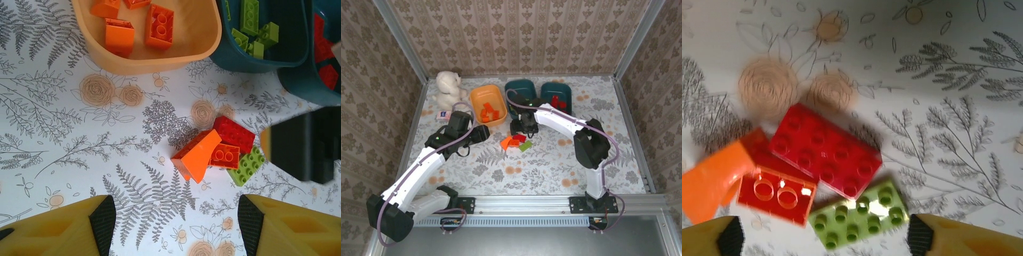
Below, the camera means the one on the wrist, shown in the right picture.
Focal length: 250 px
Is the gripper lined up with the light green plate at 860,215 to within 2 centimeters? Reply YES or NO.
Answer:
NO
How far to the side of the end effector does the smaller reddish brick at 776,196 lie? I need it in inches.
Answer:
1.2 inches to the left, roughly.
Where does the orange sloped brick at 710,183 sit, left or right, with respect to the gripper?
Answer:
It's left for the orange sloped brick at 710,183.
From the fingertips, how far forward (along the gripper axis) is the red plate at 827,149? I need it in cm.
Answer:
Roughly 5.7 centimeters ahead of the tips.
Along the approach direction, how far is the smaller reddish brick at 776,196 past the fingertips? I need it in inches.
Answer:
Approximately 2.2 inches.
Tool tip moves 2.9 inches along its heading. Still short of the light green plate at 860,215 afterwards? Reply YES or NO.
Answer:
NO
